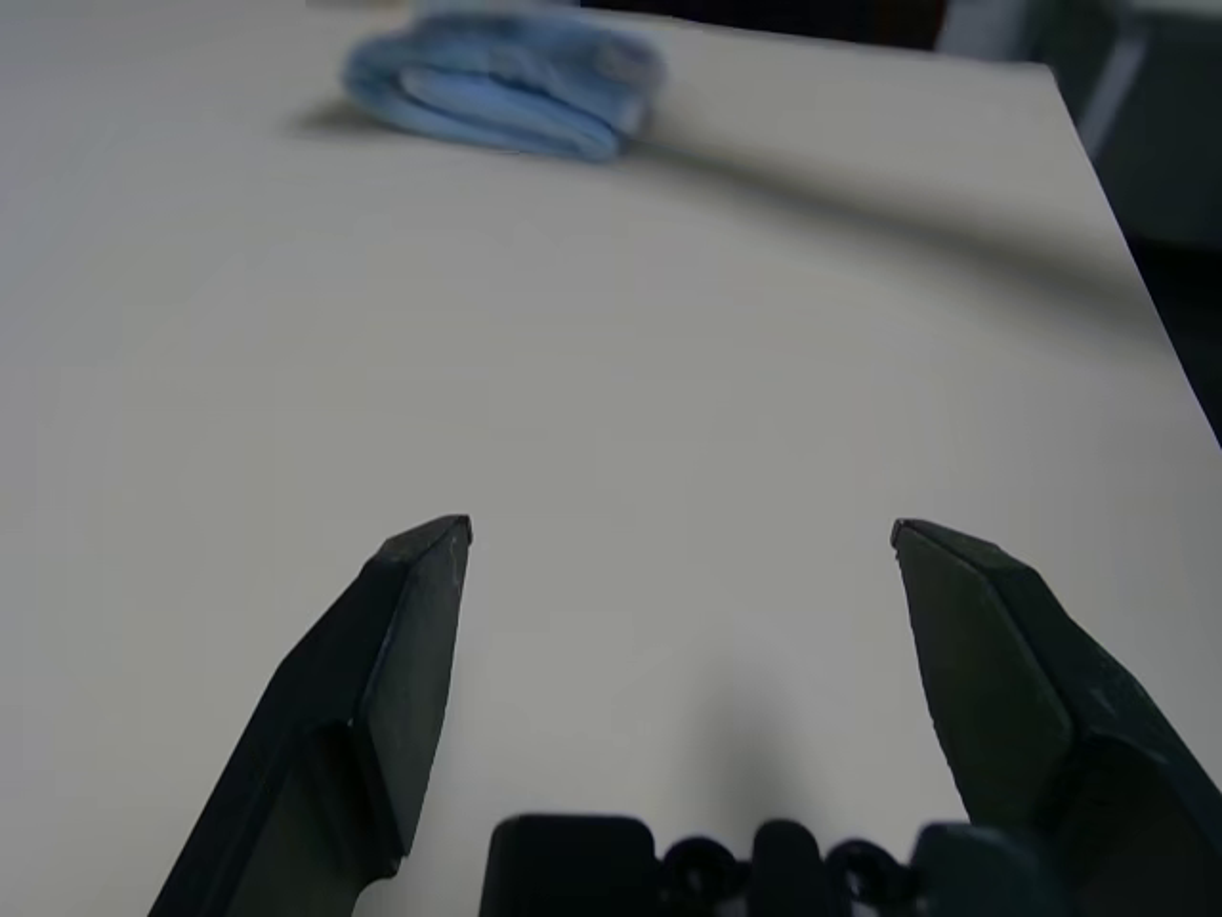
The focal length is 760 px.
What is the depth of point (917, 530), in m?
0.114
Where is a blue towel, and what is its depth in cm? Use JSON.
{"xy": [554, 85], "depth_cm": 46.0}
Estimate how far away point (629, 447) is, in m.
0.264
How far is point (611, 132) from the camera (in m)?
0.465
